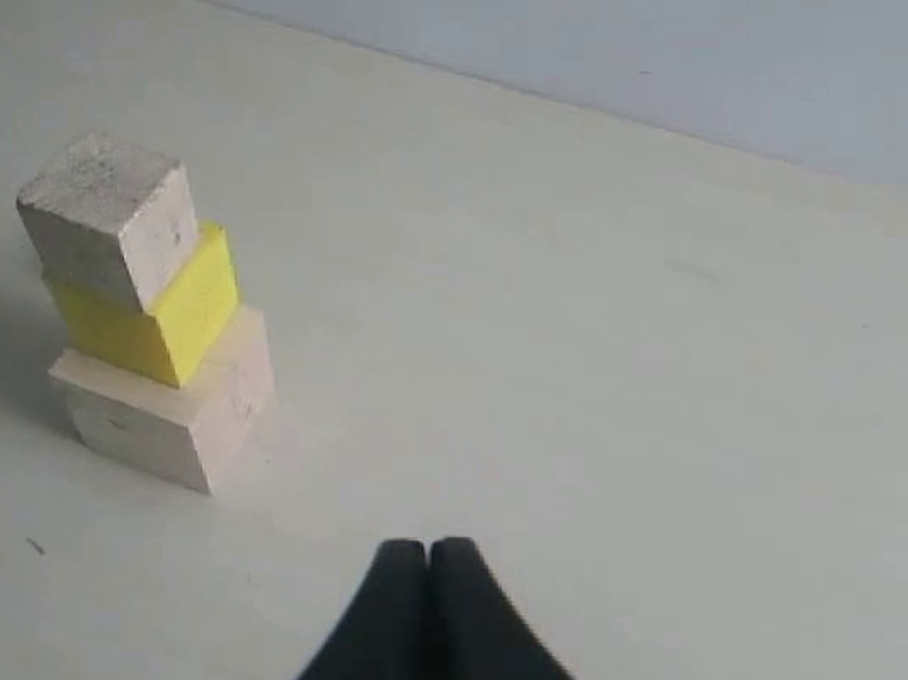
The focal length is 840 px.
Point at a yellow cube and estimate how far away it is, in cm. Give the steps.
Location: (160, 342)
Edge pixels: (73, 347), (236, 288)
Size in the image = √((236 - 73)² + (347 - 288)²) = 173 px
Actual size ≈ 8.6 cm
Depth = focal length × actual size / size in the image = 840 × 8.6 / 173 = 41.8 cm
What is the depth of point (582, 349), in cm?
54.7
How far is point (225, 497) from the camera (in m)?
0.479
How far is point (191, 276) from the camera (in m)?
0.390
